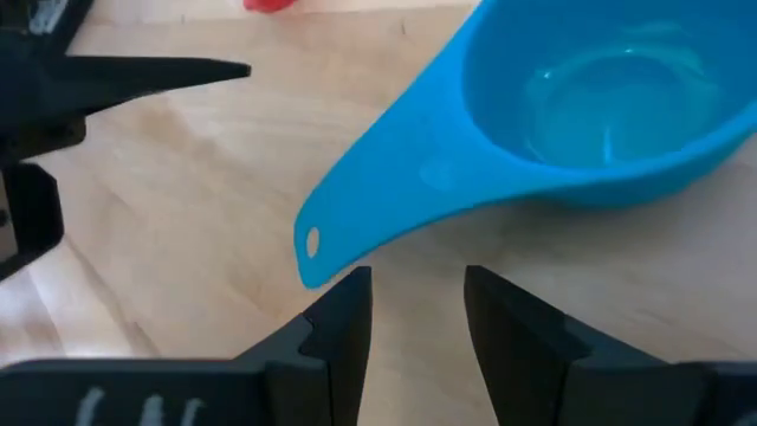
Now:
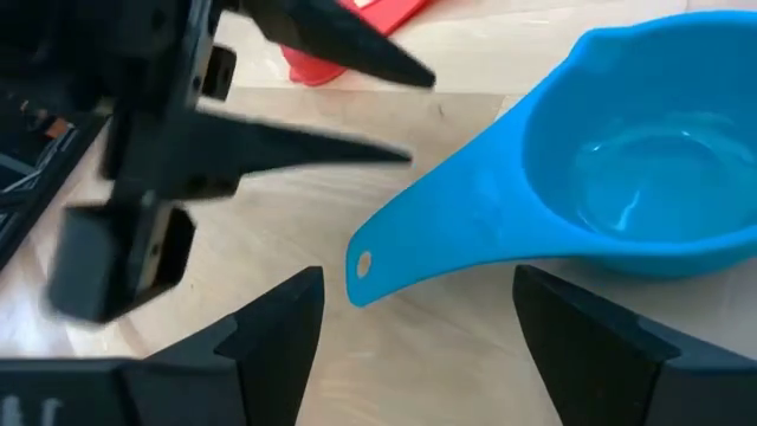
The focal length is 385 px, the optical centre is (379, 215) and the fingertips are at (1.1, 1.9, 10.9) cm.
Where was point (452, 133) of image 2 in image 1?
[415, 51]
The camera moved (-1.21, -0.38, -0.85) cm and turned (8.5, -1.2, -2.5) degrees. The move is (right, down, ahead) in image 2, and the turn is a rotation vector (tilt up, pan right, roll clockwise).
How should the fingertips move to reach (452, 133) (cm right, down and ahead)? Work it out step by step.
In image 1: (415, 51)
Lens distortion: small
Corrected for the turn = (415, 51) rotated by (-8.5, 1.2, 2.5) degrees = (427, 116)
Disparity in x = 427 - 452 = -25 px
Pixels from centre = 427 - 379 = 48 px
Depth = (focal length × move right - pixels from centre × move ahead) / disparity = (385 × (-1.21) - 48 × (-0.85)) / (-25) = (-465.85 - (-40.8)) / (-25) = -425.05 / (-25) = 17.0 cm
Right of the camera = (x - centre x) × depth / focal length = (452 - 379) × 17.0 / 385 = 3.2 cm
Down from the camera = (y - centre y) × depth / focal length = (133 - 215) × 17.0 / 385 = -3.6 cm
Offset = (right, down, depth) - fingertips = (3.2, -3.6, 17.0) - (1.1, 1.9, 10.9) = (2.1, -5.5, 6.1) cm
Would the fingertips close on that exact spot? no
